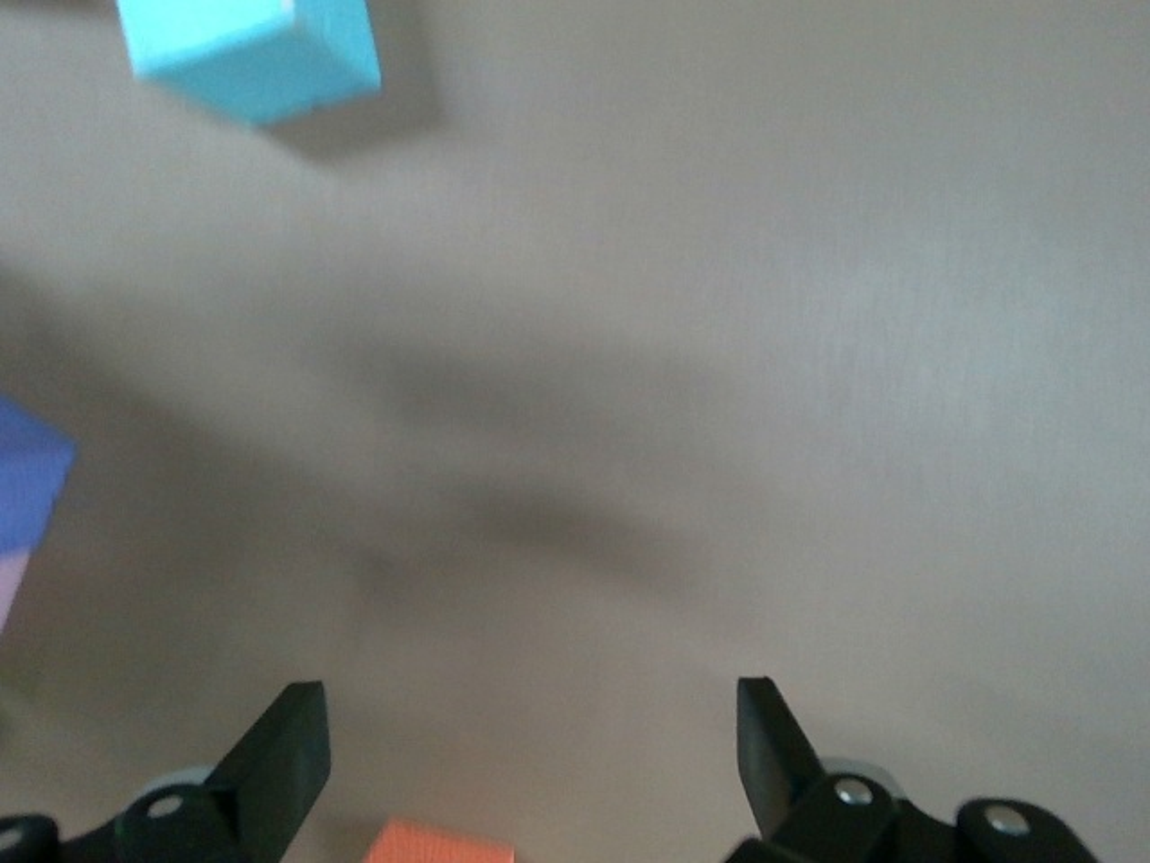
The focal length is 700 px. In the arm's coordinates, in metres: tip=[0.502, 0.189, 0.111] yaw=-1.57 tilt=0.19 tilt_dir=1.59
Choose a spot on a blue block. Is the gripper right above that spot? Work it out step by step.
Blue block: at (257, 62)
Going straight down, the gripper lands at: (605, 548)
Gap right in the image ~ -0.115 m
Gap up in the image ~ 0.180 m
Image right, in the arm's axes = (cos(yaw), sin(yaw)) = (cos(-1.57), sin(-1.57)) = (0.001, -1.000)
Image up, in the arm's axes = (-sin(yaw), cos(yaw)) = (1.000, 0.001)
Move = gap right * image right + gap up * image up = -0.115 * (0.001, -1.000) + 0.180 * (1.000, 0.001) = (0.180, 0.115) m
Goal = tip + move = (0.502, 0.189) + (0.180, 0.115) = (0.682, 0.304) m
Distance to move = sqrt(0.180**2 + 0.115**2) = 0.214 m
Lined up (within 0.02 m)? 0.214 >= 0.02, so no
